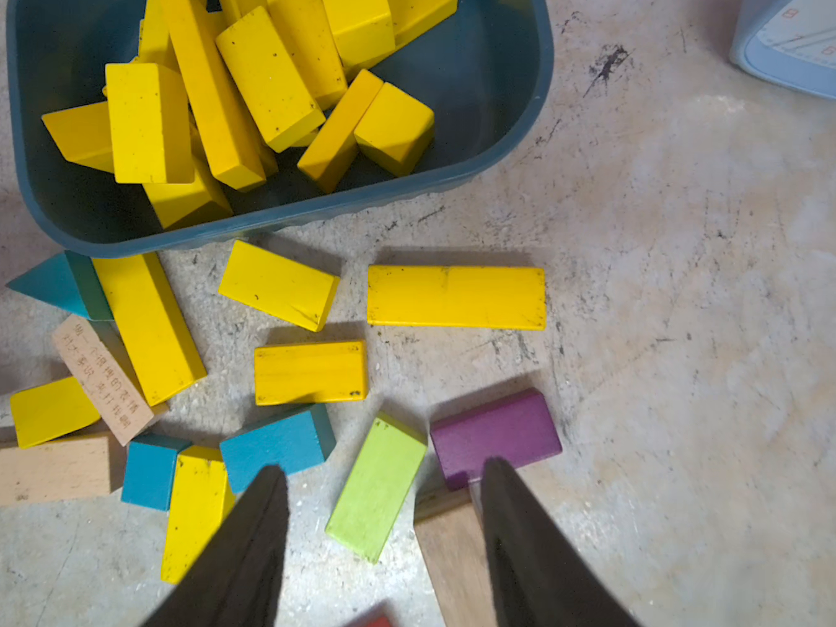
To fit around the lime-green block @ (377, 488), the fingers should spread 3.0 centimetres.
The camera is separated from the lime-green block @ (377, 488) by 21.0 centimetres.
